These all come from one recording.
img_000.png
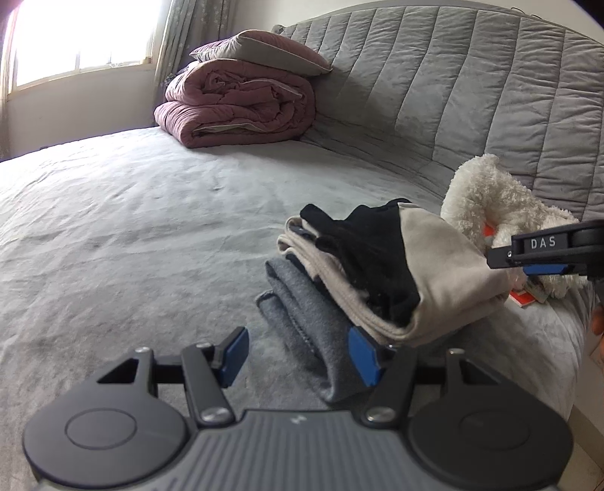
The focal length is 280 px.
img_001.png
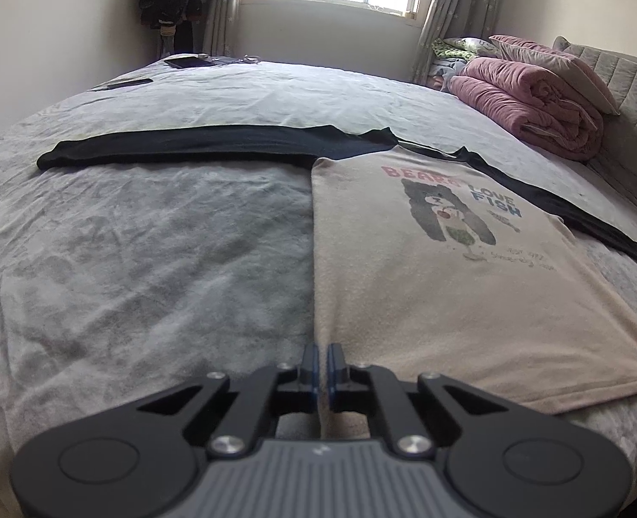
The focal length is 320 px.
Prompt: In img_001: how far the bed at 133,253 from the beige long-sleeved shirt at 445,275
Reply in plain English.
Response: As the crow flies, the bed at 133,253 to the beige long-sleeved shirt at 445,275 is 0.250 meters.

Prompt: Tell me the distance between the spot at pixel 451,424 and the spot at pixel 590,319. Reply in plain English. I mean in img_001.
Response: The straight-line distance between the spot at pixel 451,424 and the spot at pixel 590,319 is 0.292 meters.

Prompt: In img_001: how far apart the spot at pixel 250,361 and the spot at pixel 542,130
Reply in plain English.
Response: The 3D distance between the spot at pixel 250,361 and the spot at pixel 542,130 comes to 1.265 meters.

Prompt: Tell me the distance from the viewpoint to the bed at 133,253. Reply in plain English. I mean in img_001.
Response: The scene depth at the bed at 133,253 is 0.219 meters.

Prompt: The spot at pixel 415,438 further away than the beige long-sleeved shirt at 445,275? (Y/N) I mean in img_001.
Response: N

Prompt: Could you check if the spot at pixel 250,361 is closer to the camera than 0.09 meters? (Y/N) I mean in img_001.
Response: N

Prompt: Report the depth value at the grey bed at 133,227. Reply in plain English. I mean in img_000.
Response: From the lens, the grey bed at 133,227 is about 0.352 meters away.

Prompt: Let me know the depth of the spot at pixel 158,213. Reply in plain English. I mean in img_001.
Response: The distance from the camera to the spot at pixel 158,213 is 0.261 meters.

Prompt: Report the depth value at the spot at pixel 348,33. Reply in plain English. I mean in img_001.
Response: The spot at pixel 348,33 is at a depth of 2.057 meters.

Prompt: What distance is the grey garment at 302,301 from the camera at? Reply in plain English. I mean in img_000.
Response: The camera is separated from the grey garment at 302,301 by 0.214 meters.

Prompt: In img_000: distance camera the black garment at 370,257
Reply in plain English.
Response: The black garment at 370,257 lies at roughly 0.203 meters from the camera.

